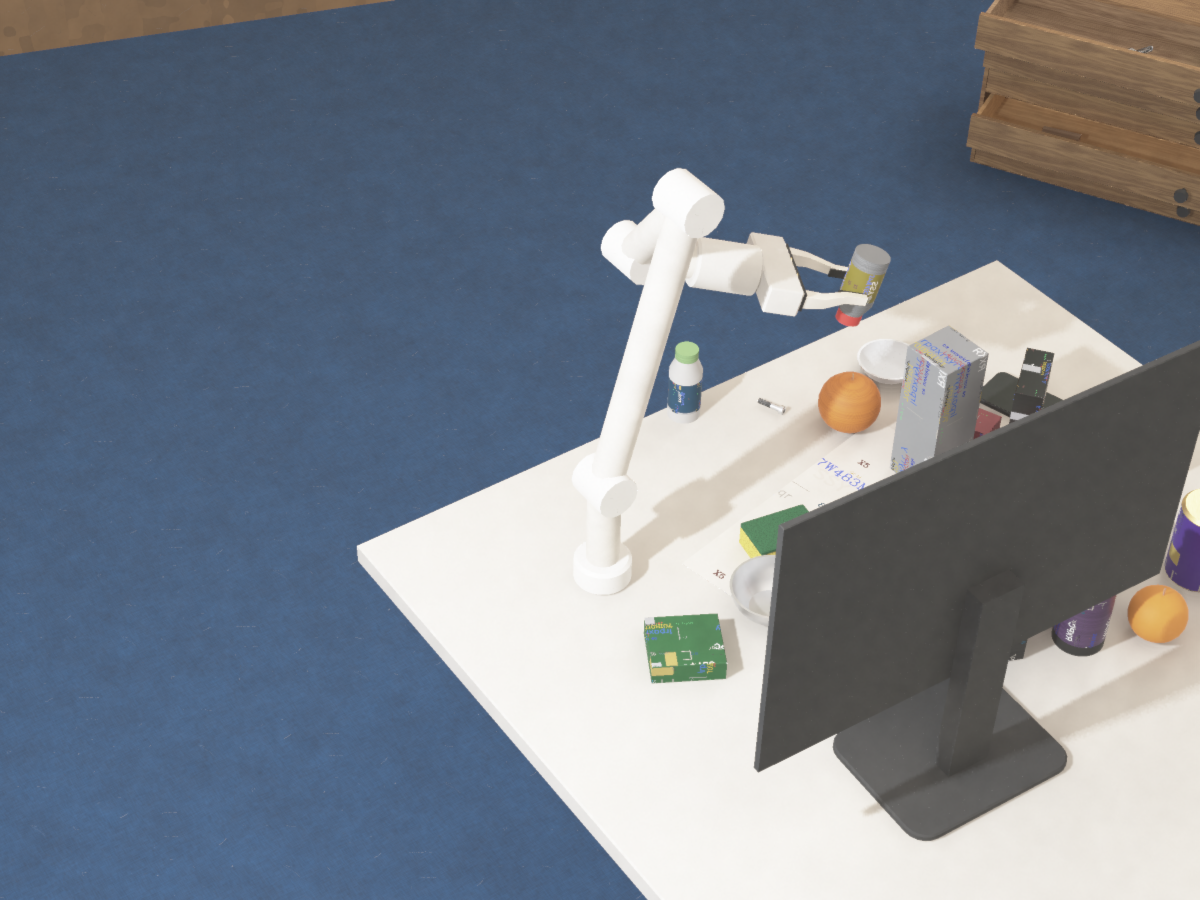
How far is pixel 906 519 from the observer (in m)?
1.940

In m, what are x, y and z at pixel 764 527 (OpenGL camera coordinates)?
(0.199, -0.094, -2.493)

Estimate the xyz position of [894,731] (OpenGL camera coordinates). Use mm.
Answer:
(327, -313, -2285)

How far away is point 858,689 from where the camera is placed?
207.6cm

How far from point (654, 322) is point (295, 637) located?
118.8 cm

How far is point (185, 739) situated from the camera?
3.049 m

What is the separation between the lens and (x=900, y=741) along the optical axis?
7.463 feet

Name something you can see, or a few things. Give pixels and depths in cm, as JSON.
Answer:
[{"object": "bowl", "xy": [883, 360], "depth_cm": 278.4}, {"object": "bottle", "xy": [685, 384], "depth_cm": 264.2}]

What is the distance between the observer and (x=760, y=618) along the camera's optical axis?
237.7cm

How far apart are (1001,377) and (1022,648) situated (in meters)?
0.507

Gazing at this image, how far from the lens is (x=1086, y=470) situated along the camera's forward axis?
2069 millimetres

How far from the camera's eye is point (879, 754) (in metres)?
2.260

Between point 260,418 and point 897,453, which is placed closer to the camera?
point 897,453

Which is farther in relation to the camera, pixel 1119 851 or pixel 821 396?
pixel 821 396

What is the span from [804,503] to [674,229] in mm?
528

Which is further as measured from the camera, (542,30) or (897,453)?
(542,30)

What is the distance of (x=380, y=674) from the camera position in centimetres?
315.2

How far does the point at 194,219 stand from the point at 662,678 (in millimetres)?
2035
